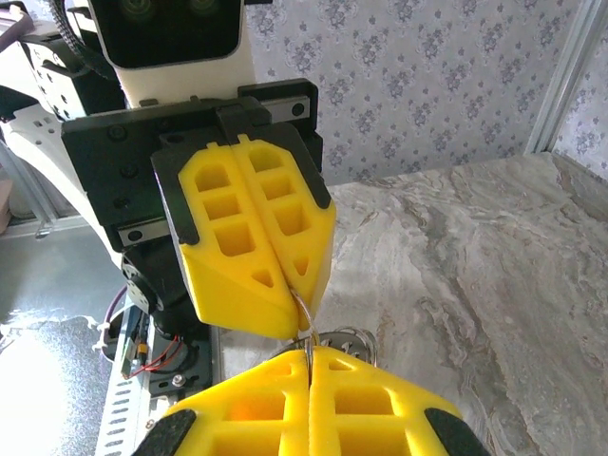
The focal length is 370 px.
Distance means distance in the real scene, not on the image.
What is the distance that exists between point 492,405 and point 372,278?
0.211 meters

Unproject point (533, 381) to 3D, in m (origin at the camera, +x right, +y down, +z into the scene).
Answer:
(0.253, 0.170, 0.407)

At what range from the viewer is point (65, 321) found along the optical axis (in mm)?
498

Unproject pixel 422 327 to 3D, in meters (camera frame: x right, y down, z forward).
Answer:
(0.148, 0.125, 0.467)

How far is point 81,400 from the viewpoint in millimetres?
418

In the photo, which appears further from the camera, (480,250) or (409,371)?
(480,250)

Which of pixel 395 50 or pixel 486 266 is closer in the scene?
pixel 486 266

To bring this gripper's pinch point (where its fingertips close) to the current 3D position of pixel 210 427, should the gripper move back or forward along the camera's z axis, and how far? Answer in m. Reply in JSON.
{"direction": "back", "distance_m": 0.033}

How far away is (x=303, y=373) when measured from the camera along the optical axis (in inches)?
3.06

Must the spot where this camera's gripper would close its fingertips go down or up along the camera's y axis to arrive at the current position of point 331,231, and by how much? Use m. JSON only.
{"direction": "up", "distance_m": 0.035}

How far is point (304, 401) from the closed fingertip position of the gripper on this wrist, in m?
0.027

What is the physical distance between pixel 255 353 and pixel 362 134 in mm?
471

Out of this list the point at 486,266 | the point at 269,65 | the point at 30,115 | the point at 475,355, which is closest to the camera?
the point at 30,115

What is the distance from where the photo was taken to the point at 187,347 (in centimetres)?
44.9

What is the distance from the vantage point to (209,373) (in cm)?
42.7

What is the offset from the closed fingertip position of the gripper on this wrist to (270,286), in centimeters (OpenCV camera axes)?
(-1.1, -1.9, 1.2)

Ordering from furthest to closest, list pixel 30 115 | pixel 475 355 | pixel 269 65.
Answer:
pixel 269 65 > pixel 475 355 > pixel 30 115

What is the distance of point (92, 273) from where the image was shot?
0.567 m

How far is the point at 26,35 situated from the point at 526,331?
575 mm

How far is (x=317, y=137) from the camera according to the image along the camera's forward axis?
178 mm

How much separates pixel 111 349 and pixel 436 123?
0.691 metres

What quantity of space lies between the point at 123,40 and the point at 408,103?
2.203 ft

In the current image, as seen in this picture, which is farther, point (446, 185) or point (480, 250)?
point (446, 185)

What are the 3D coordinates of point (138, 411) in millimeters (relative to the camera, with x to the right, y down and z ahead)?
(-183, 201, 404)

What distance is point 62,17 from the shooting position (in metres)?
0.176

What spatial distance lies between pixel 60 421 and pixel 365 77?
2.170 feet

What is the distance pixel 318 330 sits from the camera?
0.473m
